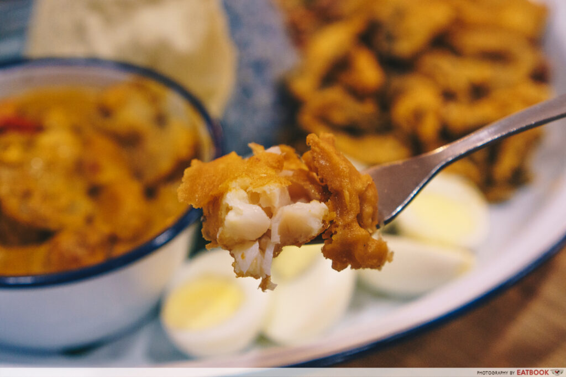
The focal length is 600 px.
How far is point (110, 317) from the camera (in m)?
0.234
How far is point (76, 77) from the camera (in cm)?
28.5
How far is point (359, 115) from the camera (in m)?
0.295
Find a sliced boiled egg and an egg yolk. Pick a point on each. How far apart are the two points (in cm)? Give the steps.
Sliced boiled egg: at (417, 267), depth ≈ 24.8 cm
Egg yolk: at (203, 303), depth ≈ 25.0 cm
Offset across the image ≈ 9.0 cm
Depth offset = 25.0 − 24.8 = 0.2 cm
Total distance = √(offset across the image² + depth offset²) = √(9.0² + 0.2²) = 9.0 cm
